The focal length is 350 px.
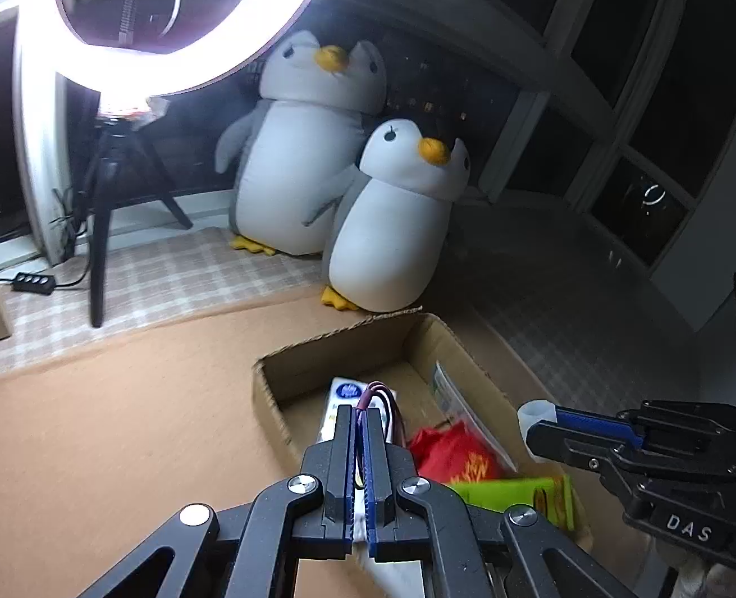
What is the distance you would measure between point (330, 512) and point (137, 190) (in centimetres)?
46.1

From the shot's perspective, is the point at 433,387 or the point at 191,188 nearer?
the point at 433,387

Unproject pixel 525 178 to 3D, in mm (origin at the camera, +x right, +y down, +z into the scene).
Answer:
(474, -370, 930)

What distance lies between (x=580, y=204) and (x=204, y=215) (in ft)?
4.524

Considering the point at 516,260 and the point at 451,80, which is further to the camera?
the point at 516,260

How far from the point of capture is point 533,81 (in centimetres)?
57.6

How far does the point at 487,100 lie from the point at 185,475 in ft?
2.608

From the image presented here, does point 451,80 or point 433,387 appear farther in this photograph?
point 451,80

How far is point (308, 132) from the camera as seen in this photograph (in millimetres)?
328

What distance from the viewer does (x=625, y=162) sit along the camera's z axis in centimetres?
103.1

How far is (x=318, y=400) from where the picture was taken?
0.277m

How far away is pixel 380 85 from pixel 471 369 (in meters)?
0.311

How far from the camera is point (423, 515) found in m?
0.068

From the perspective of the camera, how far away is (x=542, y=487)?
0.204 m

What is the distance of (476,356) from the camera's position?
384mm

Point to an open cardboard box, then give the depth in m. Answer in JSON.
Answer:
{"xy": [333, 351], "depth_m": 0.270}

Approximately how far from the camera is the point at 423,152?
0.272m

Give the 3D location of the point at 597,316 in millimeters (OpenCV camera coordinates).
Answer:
(461, 26, 587)

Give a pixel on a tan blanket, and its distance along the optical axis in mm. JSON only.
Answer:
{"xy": [74, 419], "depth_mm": 191}
